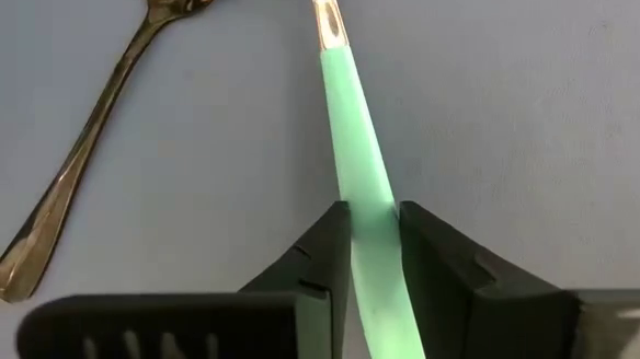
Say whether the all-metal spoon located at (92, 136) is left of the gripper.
yes
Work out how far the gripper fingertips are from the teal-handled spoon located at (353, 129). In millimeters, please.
30 millimeters
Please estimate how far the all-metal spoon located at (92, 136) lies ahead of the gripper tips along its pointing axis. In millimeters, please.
25 millimeters
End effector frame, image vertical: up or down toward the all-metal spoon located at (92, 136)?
up
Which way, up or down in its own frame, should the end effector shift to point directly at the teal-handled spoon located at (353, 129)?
up
